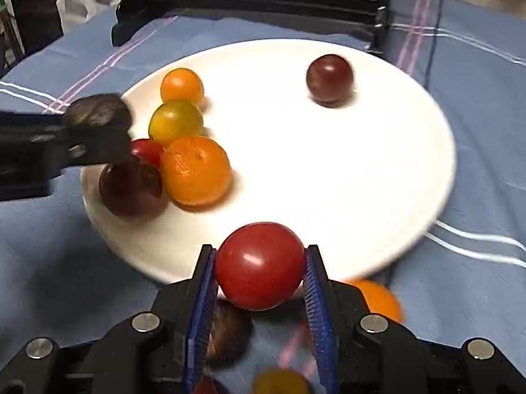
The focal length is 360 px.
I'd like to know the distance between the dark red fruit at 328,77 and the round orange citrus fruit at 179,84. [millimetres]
It's about 119 millimetres.

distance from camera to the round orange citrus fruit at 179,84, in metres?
Close to 0.280 metres.

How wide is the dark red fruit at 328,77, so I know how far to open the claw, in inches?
1.5 inches wide.

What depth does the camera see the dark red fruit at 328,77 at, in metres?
Somewhere near 0.274 metres.

